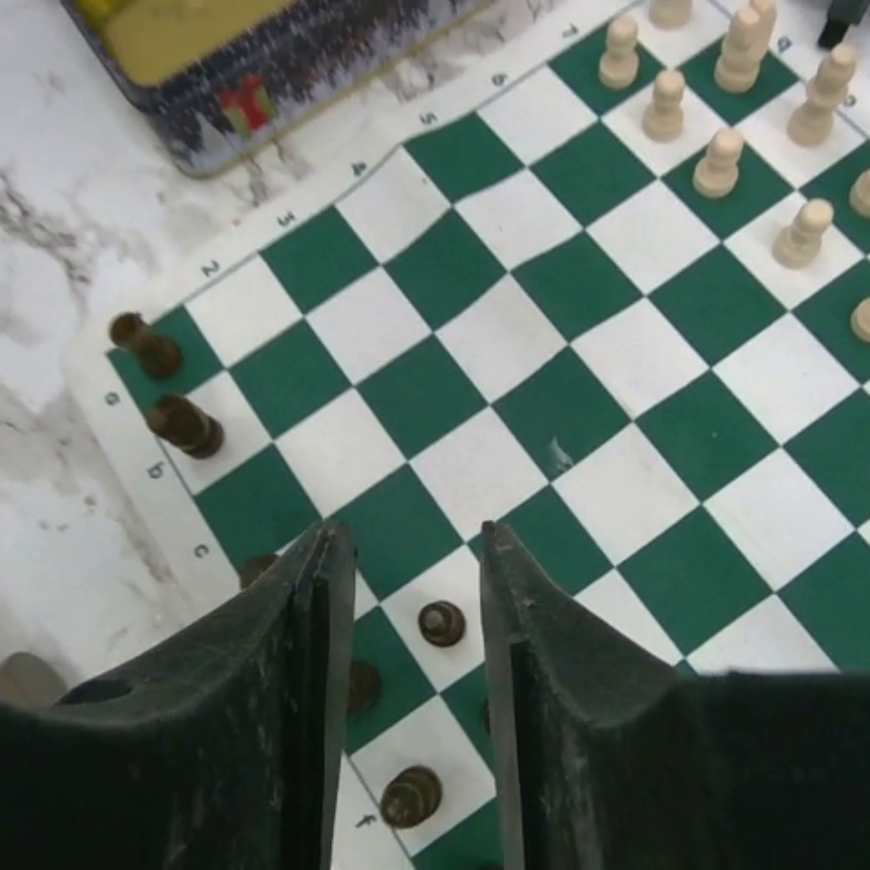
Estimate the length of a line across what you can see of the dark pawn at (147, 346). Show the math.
Physical span ~ 3.1 cm
Edges: (117, 317), (175, 372)
Span in the image = sqrt((175 - 117)**2 + (372 - 317)**2) = 80 px
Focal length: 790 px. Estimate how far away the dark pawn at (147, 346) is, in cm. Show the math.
Distance from the camera = focal length * physical span / span in the image = 790 * 3.1 / 80 = 30.6 cm
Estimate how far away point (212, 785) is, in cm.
6.8
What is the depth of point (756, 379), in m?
0.284
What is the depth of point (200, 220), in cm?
33.3
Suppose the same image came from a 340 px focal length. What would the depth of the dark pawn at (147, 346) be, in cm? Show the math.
Distance from the camera = focal length * physical span / span in the image = 340 * 3.1 / 80 = 13.2 cm
